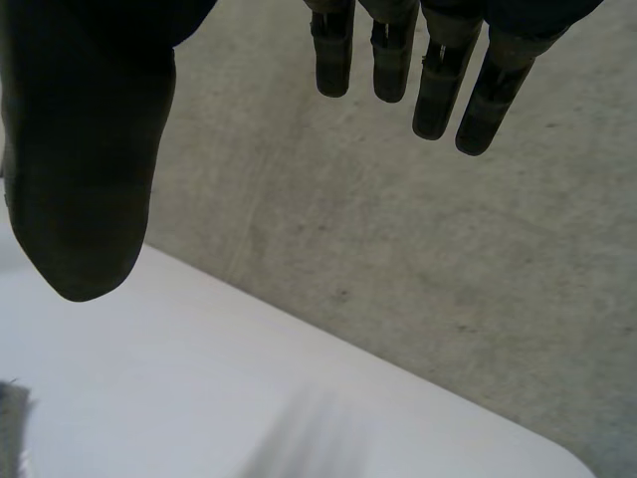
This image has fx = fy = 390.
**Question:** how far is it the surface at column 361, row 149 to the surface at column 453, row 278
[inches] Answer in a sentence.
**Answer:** distance from the surface at column 361, row 149 to the surface at column 453, row 278 is roughly 10.1 in

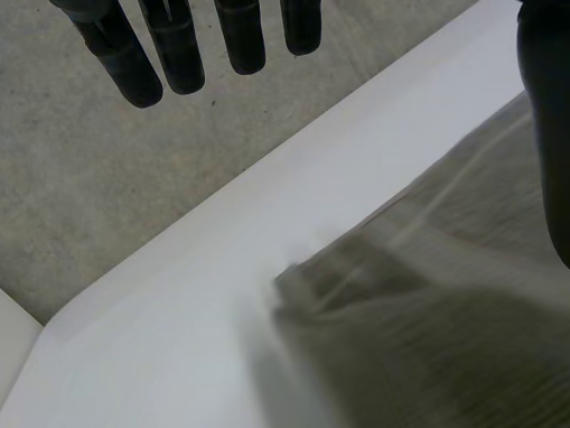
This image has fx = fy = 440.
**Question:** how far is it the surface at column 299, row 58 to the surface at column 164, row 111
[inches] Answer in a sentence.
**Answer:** distance from the surface at column 299, row 58 to the surface at column 164, row 111 is roughly 7.8 in

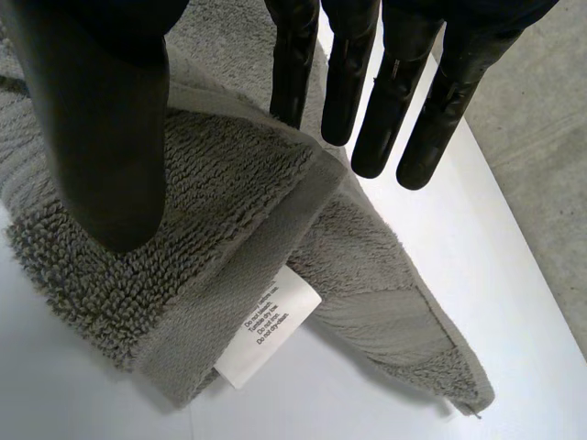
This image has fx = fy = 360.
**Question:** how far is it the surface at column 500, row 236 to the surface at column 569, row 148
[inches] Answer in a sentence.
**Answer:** distance from the surface at column 500, row 236 to the surface at column 569, row 148 is roughly 6.9 in

